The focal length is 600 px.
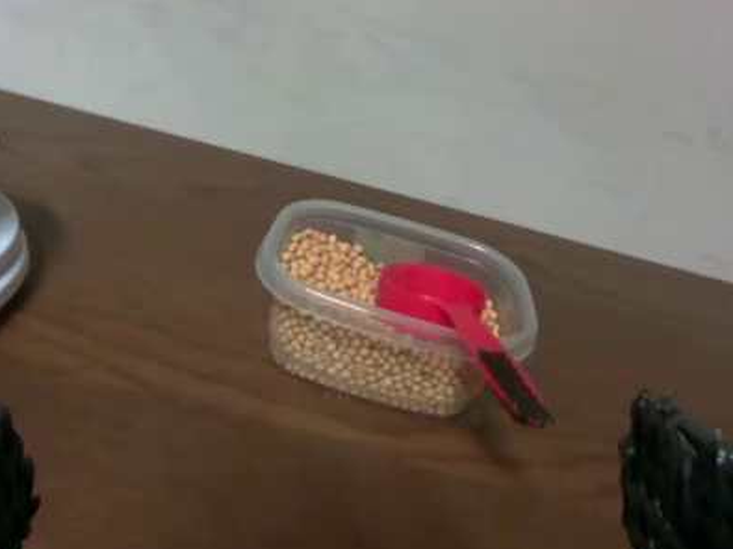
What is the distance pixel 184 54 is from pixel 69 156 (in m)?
0.146

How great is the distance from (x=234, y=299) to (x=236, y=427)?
0.369ft

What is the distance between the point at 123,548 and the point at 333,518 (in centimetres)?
9.4

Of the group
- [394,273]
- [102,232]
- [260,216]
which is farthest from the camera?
[260,216]

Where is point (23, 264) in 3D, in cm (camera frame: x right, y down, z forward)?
(-20.2, -0.6, 33.7)

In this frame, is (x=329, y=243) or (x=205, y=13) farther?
(x=205, y=13)

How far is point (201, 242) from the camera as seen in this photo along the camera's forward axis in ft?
1.488

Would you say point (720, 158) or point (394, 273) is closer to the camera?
point (394, 273)

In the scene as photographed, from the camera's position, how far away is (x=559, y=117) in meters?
0.575

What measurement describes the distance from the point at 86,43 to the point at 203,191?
0.201 meters

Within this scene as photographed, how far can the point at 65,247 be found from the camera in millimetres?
403

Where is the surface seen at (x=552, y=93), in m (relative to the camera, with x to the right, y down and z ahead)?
(0.169, -0.167, 0.563)

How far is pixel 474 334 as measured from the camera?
301 millimetres

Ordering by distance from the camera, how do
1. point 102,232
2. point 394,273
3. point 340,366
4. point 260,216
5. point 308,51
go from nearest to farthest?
point 340,366
point 394,273
point 102,232
point 260,216
point 308,51

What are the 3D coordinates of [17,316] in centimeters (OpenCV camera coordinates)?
(-20.5, 2.5, 33.6)

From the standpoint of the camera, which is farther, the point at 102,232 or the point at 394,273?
the point at 102,232

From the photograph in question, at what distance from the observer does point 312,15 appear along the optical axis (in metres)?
0.536

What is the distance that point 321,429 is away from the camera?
329mm

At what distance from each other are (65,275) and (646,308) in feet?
1.536

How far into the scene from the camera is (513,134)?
0.585 meters

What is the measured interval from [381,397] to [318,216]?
12.1cm

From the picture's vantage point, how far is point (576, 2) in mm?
522

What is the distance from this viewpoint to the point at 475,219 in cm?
61.6
